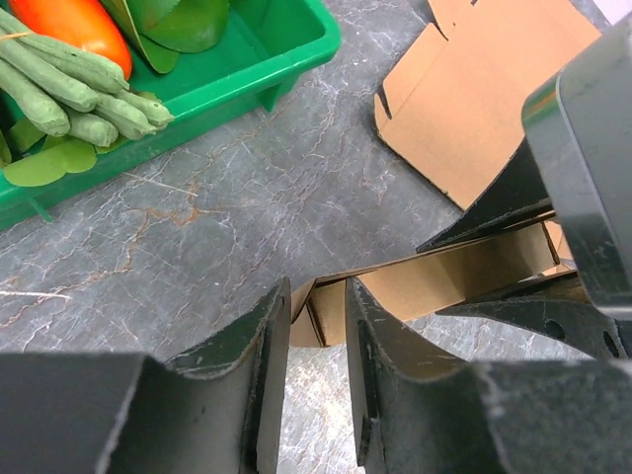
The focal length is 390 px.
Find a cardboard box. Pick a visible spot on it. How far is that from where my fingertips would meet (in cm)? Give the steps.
Where the fingertips would meet: pixel (315, 288), depth: about 14.9 cm
Cardboard box: pixel (413, 286), depth: about 17.1 cm
Forward = object depth - fingertip depth = 17.1 - 14.9 = 2.2 cm
Right of the fingertips: about 4.3 cm
Down from the fingertips: about 0.2 cm
Distance = sqrt(forward^2 + right^2 + down^2) = sqrt(2.2^2 + 4.3^2 + 0.2^2) = 4.8 cm
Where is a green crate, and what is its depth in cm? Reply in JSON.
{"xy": [275, 39], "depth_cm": 27.3}
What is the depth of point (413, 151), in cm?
31.3
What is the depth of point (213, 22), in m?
0.254
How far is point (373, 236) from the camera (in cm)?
28.2
